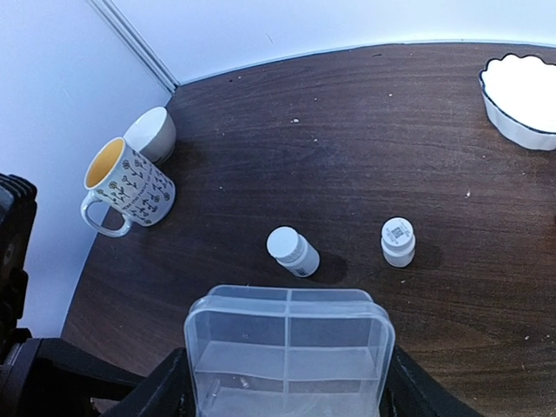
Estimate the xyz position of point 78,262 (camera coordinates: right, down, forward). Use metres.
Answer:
(-0.403, 0.112, 0.480)

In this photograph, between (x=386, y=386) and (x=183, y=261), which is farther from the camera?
(x=183, y=261)

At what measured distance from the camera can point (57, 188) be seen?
45.2 centimetres

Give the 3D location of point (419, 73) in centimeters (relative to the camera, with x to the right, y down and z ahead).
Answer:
(19.7, -19.1, 36.3)

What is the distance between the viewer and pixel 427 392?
0.060m

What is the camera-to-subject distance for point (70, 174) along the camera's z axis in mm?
476

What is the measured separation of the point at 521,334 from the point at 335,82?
1.329ft

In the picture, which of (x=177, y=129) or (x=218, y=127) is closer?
(x=218, y=127)

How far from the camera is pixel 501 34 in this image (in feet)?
1.094

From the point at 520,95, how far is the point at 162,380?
391mm

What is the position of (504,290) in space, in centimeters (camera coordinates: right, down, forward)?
(19.6, 7.4, 20.1)

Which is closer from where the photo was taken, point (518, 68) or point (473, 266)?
point (473, 266)

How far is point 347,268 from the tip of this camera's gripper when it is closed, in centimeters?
19.4

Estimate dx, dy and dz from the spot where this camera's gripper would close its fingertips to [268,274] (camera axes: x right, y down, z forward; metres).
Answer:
(-0.016, 0.017, 0.215)

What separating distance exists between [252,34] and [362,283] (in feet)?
1.628

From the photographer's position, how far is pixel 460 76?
33.1 cm

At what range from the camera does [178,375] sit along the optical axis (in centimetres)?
7.9

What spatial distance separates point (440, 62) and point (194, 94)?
48.3cm

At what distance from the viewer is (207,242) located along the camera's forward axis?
0.364m

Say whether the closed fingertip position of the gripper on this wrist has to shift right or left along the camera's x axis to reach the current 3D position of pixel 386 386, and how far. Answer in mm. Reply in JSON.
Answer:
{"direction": "right", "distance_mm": 34}

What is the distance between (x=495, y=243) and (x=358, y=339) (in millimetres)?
227

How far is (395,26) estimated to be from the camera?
0.407m

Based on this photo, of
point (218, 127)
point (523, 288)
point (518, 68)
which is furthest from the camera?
point (218, 127)

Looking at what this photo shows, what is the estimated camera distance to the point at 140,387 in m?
0.064

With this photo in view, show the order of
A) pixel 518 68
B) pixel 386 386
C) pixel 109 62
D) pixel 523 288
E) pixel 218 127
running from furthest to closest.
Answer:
1. pixel 109 62
2. pixel 218 127
3. pixel 518 68
4. pixel 523 288
5. pixel 386 386

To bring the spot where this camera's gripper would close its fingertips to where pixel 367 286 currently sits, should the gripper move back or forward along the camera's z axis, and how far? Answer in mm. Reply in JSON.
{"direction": "forward", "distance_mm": 167}

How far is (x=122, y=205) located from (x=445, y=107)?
446 mm
